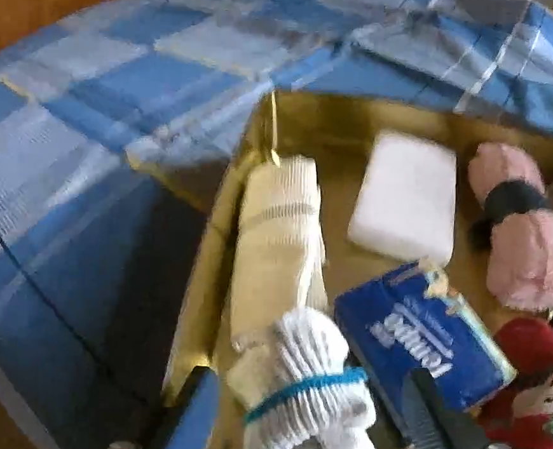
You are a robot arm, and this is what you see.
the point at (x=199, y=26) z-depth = 47.4 centimetres
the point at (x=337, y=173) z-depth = 26.0 centimetres
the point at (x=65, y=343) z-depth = 17.4 centimetres
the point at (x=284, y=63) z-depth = 38.6 centimetres
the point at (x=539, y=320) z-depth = 16.1 centimetres
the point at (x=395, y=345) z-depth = 14.9 centimetres
